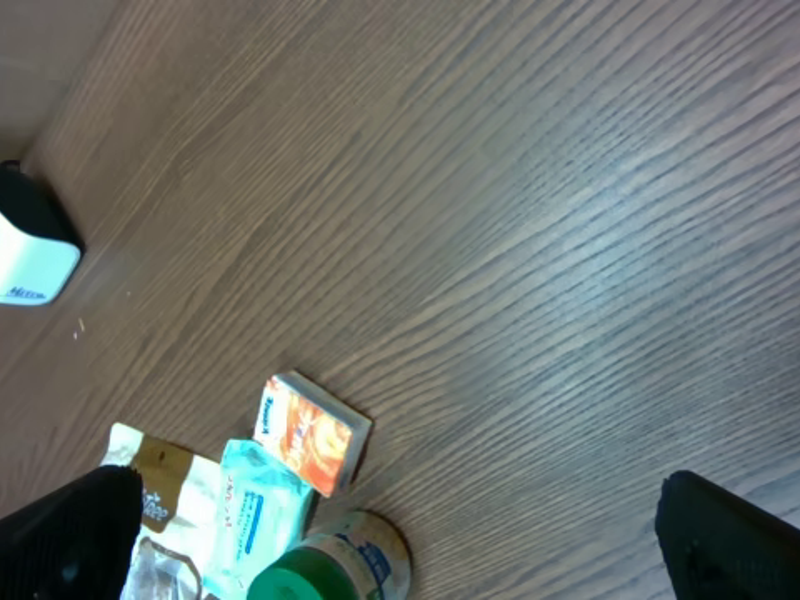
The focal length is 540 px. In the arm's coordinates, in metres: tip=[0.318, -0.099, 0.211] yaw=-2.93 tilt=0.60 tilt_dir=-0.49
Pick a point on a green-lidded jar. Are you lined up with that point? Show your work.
Green-lidded jar: pixel (349, 564)
Spot straight below the gripper: (594, 344)
Error right in the picture ≈ -0.123 m
Error up in the picture ≈ -0.130 m
Picture right, in the arm's axes = (cos(yaw), sin(yaw)) = (cos(-2.93), sin(-2.93)) = (-0.978, -0.210)
Picture up, in the arm's axes = (-sin(yaw), cos(yaw)) = (0.210, -0.978)
Move = error right * picture right + error up * picture up = -0.123 * (-0.978, -0.210) + (-0.130) * (0.210, -0.978) = (0.093, 0.153) m
New position = tip + move = (0.318, -0.099) + (0.093, 0.153) = (0.411, 0.054) m
Distance to move = sqrt(0.093^2 + 0.153^2) = 0.179 m
Lined up (within 0.02 m)? 0.179 >= 0.02, so no
